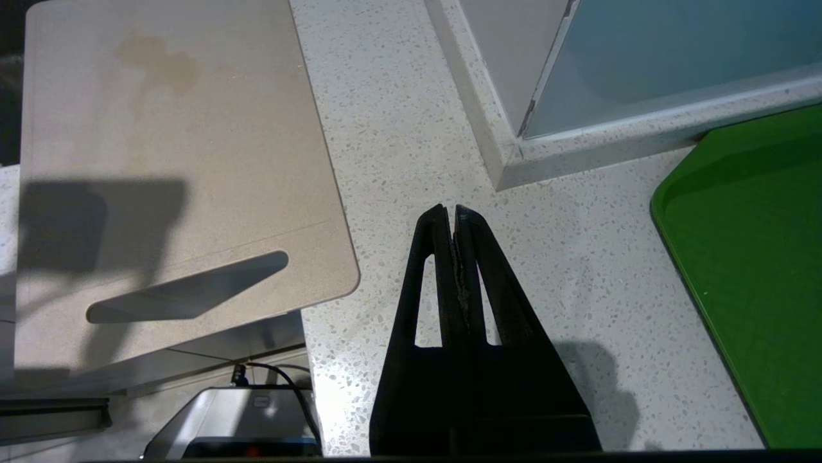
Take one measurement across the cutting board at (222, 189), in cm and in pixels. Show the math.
Physical size ≈ 27.0 cm
Opposite edges: (20, 189), (337, 189)
Size in the image = 337 - 20 = 317 px
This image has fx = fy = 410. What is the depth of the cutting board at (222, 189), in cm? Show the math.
Distance = focal length * physical size / size in the image = 410 * 27.0 / 317 = 34.9 cm
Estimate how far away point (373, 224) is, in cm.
33.2
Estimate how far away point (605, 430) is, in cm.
27.6
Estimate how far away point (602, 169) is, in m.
0.34
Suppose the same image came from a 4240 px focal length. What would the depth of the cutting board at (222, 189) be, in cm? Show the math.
Distance = focal length * physical size / size in the image = 4240 * 27.0 / 317 = 361.1 cm
